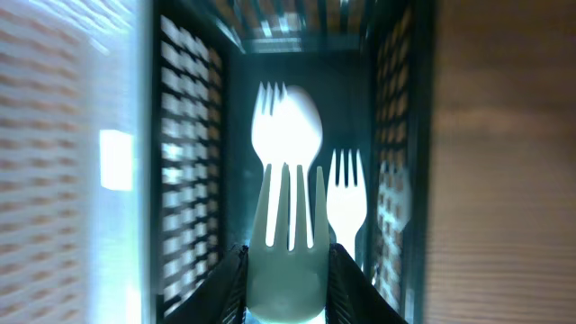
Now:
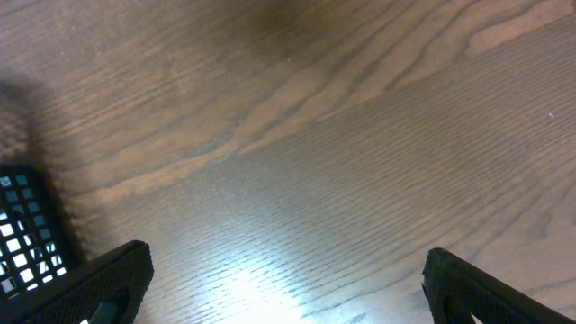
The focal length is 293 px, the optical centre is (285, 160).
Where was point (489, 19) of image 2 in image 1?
out of view
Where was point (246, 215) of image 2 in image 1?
out of view
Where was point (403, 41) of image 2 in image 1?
out of view
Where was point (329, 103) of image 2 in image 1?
out of view
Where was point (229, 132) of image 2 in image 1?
out of view
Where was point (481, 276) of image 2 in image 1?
on the gripper
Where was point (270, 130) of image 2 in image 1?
out of view
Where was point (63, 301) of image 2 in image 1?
on the gripper
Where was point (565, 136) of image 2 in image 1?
out of view
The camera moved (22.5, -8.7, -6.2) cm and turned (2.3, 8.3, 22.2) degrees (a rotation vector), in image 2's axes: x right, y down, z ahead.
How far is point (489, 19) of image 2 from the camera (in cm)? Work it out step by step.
Same point in image 1: out of view, so can't triangulate
Estimated depth: about 25.8 cm
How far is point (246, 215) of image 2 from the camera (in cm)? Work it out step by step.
Same point in image 1: out of view, so can't triangulate
Estimated depth: about 26.7 cm
